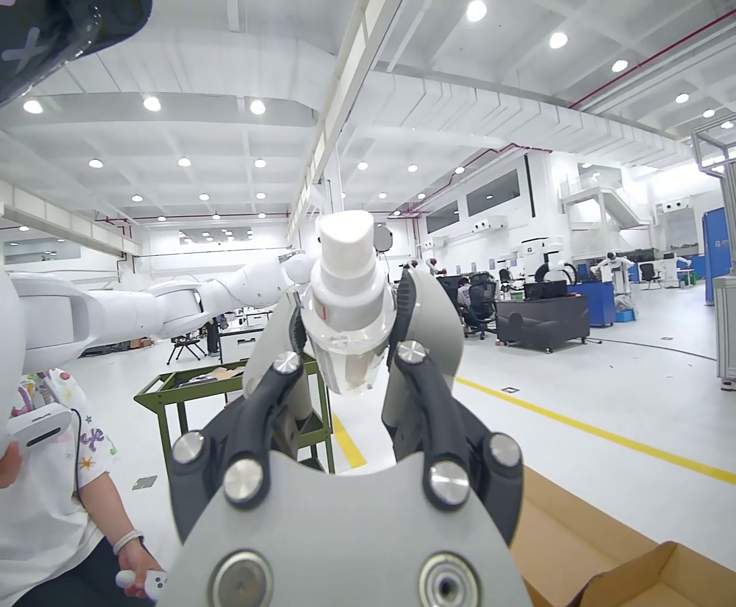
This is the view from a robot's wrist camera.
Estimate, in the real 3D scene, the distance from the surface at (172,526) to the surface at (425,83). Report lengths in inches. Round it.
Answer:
About 206in.
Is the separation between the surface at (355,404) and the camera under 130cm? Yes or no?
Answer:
No.
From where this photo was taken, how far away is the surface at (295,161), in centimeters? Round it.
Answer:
About 575cm.
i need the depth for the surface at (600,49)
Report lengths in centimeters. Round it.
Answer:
About 348cm.
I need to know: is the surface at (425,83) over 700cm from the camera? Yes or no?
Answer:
No.
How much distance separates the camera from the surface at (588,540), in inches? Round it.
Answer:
About 16in.
